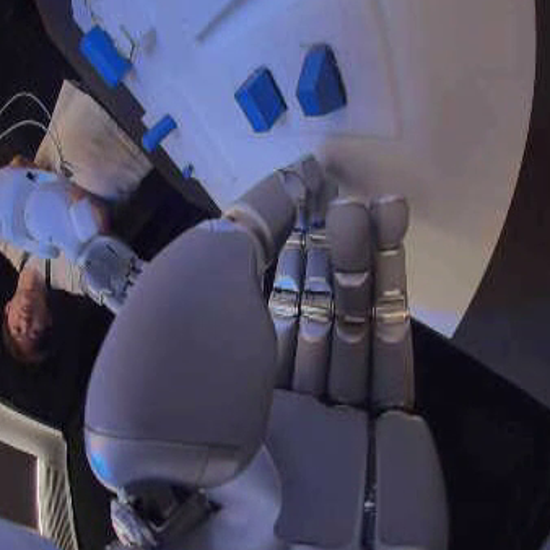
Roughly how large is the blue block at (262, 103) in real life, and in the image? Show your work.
True size ≈ 2.1 cm
Opposite edges: (248, 78), (274, 123)
Apparent size = √((274 - 248)² + (123 - 78)²) = 52 px
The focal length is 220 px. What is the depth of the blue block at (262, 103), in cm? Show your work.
Depth = focal length × true size / apparent size = 220 × 2.1 / 52 = 8.9 cm
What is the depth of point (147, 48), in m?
0.14
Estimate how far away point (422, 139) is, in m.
0.07
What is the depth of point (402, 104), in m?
0.06
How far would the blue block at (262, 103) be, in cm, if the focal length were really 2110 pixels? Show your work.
Depth = focal length × true size / apparent size = 2110 × 2.1 / 52 = 85.2 cm
